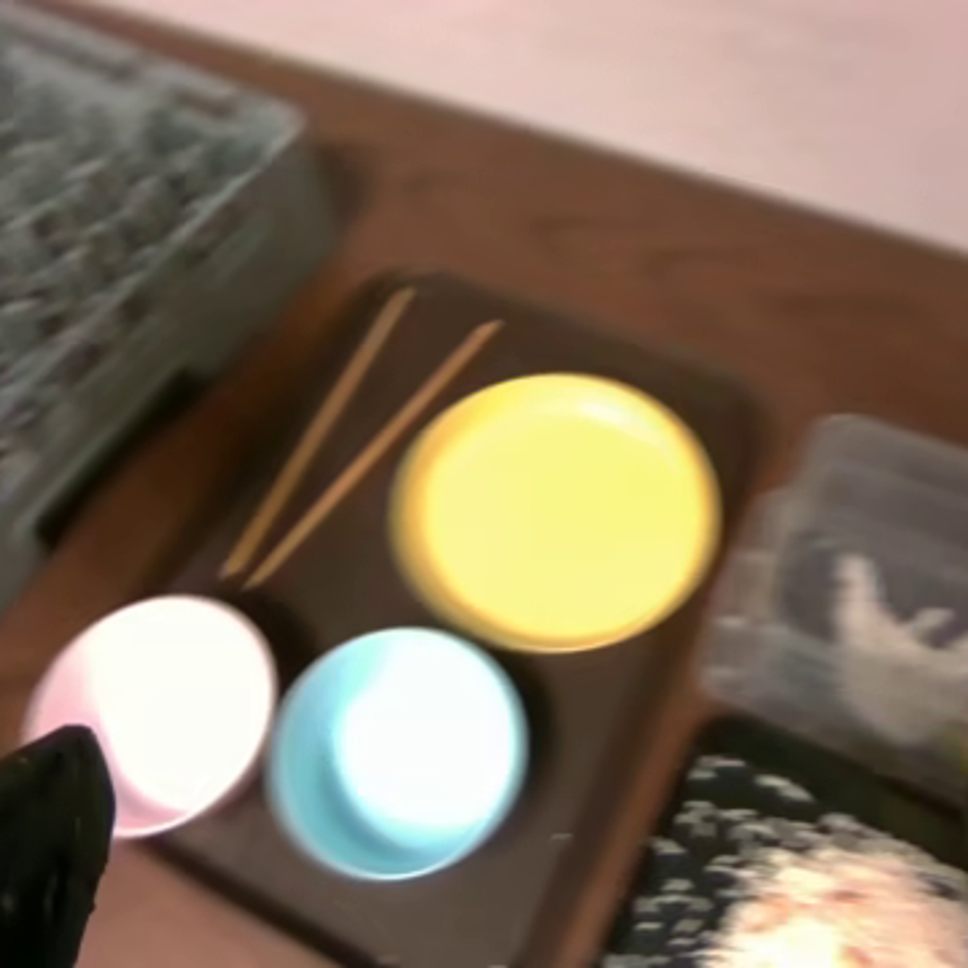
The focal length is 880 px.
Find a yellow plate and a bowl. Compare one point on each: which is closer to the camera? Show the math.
Yellow plate: at (557, 498), depth: about 53.9 cm
Bowl: at (401, 740), depth: about 46.8 cm
Comparison: 46.8 < 53.9
Answer: bowl
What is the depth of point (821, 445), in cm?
43.8
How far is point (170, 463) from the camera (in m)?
0.566
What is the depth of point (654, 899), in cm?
42.3
